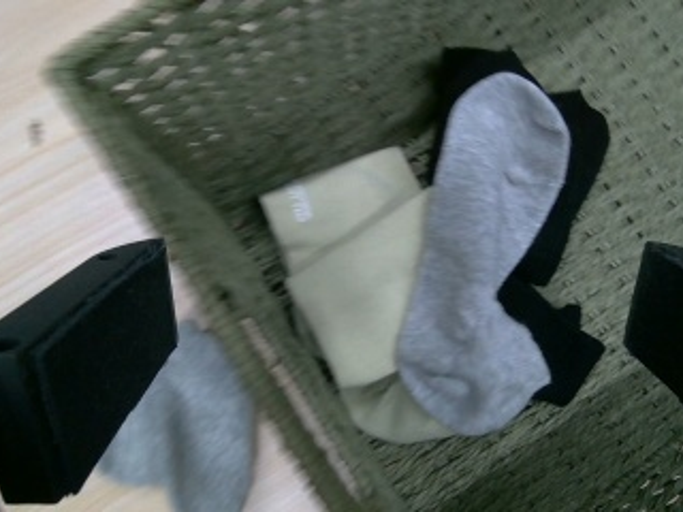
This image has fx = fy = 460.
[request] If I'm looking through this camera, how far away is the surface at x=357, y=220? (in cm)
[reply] I'd say 22.6 cm.
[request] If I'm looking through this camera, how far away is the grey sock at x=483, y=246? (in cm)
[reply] I'd say 18.1 cm.
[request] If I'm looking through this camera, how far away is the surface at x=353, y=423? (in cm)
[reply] I'd say 22.1 cm.
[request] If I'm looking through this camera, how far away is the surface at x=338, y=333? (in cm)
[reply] I'd say 20.2 cm.
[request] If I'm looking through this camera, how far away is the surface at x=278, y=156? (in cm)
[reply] I'd say 25.0 cm.
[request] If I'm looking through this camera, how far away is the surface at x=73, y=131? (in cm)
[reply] I'd say 26.3 cm.
